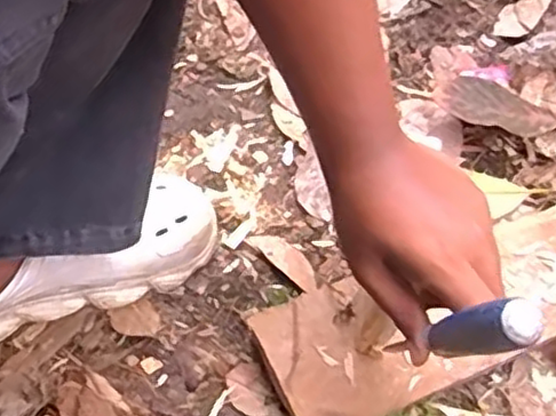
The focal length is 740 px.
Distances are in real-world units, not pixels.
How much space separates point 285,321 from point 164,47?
23.0cm

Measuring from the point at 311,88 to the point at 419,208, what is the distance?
3.61 inches

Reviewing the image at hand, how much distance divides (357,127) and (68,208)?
222mm

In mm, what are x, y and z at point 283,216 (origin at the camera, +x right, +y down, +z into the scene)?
(5, 8, 686)

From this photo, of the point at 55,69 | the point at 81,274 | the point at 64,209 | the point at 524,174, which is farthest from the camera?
the point at 524,174

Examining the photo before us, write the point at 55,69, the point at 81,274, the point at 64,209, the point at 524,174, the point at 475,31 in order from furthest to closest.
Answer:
the point at 475,31, the point at 524,174, the point at 81,274, the point at 64,209, the point at 55,69

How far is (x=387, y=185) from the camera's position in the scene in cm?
41.7

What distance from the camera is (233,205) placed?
68.7 centimetres

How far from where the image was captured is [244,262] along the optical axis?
0.649m

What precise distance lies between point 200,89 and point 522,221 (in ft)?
1.146

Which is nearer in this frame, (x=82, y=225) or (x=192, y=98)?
(x=82, y=225)

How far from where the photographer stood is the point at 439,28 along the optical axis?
0.825 meters

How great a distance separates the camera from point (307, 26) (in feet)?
1.187

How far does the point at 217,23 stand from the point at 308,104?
0.458 metres

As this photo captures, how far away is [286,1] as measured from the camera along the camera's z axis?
1.165ft

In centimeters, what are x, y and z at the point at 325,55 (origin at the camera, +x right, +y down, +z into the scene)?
(2.4, -7.6, 37.2)

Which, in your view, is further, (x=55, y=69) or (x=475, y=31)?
(x=475, y=31)

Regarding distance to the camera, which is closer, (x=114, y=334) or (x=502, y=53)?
(x=114, y=334)

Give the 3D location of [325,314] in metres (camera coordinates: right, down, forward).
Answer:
(0.038, 0.085, 0.587)

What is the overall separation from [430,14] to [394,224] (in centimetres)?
49.1

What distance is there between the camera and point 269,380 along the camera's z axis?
583 mm

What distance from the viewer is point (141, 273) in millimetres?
606

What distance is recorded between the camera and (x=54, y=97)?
434 millimetres
